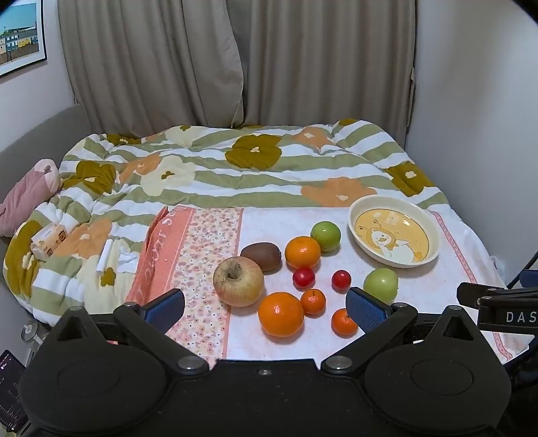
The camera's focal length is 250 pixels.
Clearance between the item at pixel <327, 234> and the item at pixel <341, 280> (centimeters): 6
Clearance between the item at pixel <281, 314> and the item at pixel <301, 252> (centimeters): 7
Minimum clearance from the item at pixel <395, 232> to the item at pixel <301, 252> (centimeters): 7
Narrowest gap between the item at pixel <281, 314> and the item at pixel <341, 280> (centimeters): 8
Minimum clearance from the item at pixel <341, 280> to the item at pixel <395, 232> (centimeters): 5
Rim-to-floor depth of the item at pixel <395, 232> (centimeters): 3
